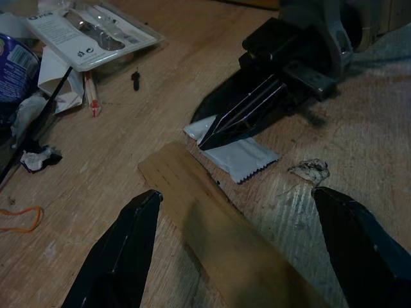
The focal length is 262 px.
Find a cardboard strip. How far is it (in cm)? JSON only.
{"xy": [212, 218], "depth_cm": 16.9}
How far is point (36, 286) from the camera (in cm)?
15.9
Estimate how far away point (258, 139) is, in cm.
21.0
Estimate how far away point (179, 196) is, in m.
0.184
